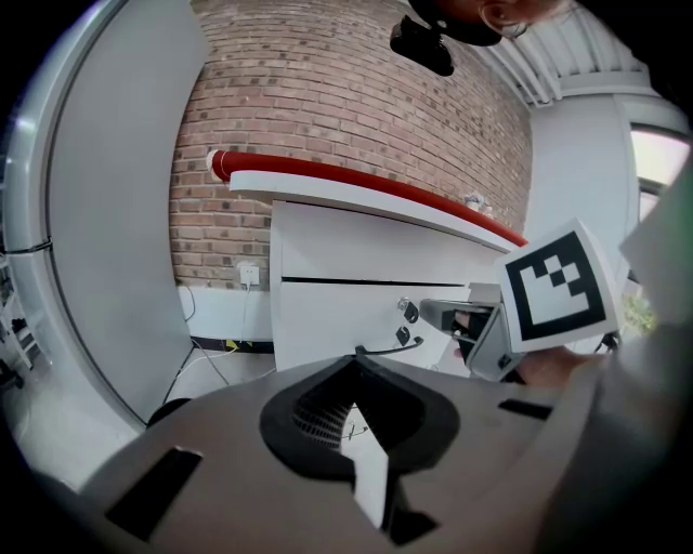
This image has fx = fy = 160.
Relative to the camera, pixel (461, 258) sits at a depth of 23.4 cm.
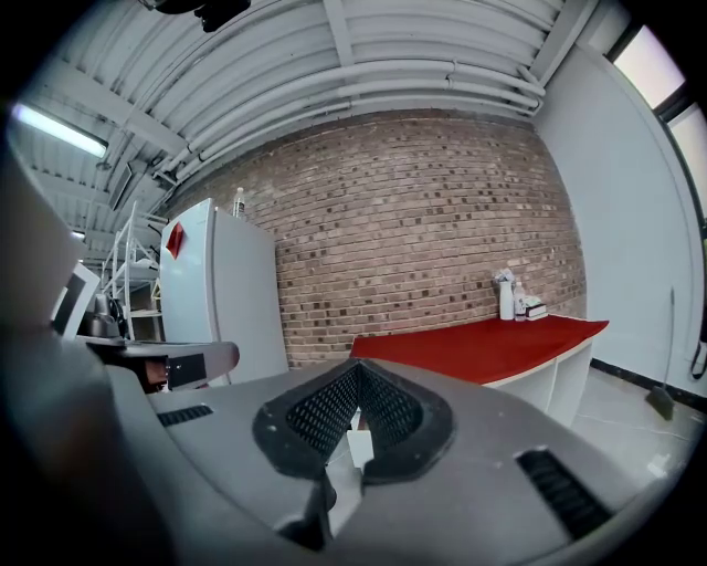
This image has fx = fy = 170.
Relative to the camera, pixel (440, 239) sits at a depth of 100.5 cm.
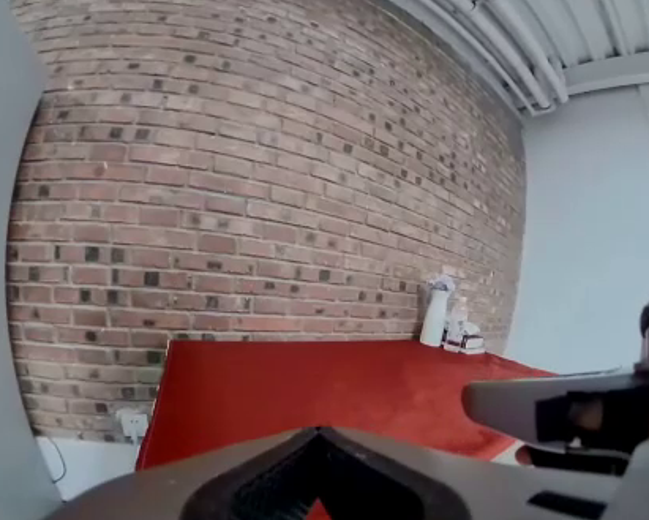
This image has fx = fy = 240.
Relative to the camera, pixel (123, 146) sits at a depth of 54.2 cm.
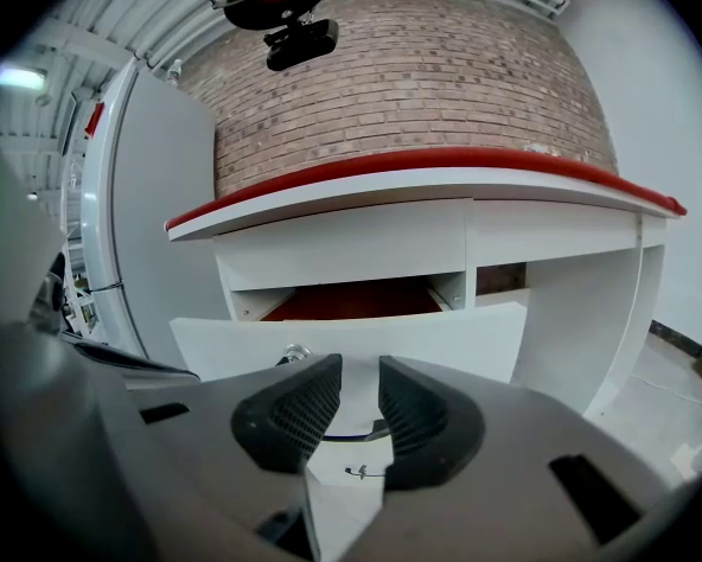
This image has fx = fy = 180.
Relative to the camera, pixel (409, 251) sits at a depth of 18.2 cm.
